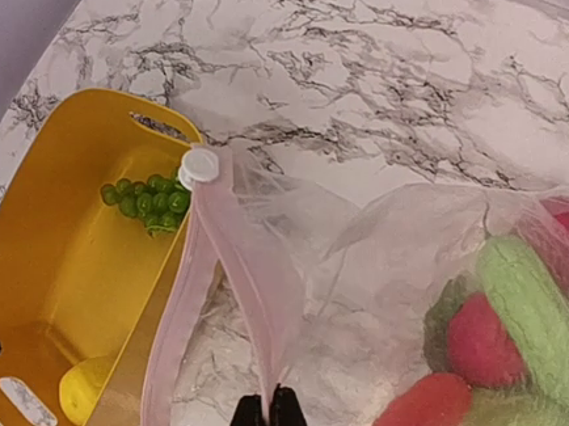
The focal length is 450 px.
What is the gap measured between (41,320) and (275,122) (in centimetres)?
34.3

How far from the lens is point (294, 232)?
39.4cm

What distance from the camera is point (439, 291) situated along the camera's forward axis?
0.34 metres

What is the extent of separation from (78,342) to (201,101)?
0.983ft

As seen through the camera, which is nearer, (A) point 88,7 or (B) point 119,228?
(B) point 119,228

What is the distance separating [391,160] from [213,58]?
244mm

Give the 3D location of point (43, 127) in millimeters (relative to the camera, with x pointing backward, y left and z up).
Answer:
(-388, 232, 80)

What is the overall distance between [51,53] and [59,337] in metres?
0.44

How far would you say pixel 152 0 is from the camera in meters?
0.57

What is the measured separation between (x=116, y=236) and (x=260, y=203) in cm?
16.9

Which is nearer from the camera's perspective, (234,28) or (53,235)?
(53,235)

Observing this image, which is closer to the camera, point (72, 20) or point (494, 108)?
point (494, 108)

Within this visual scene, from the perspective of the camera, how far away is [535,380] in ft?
0.89

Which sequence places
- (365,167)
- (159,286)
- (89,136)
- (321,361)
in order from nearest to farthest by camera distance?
(159,286)
(321,361)
(365,167)
(89,136)

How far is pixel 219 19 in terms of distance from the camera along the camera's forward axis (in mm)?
513

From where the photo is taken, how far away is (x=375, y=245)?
0.38m

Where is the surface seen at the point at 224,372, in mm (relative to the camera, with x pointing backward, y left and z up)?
(-387, 52, -144)

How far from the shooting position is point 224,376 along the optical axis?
386 mm

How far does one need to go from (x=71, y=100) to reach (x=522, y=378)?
0.45m

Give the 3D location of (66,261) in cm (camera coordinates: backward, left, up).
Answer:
(-46.6, 24.4, -5.7)

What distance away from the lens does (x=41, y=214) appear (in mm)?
425

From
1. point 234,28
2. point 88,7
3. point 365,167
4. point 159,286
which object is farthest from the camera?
point 88,7

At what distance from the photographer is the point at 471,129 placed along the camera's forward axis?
14.90 inches
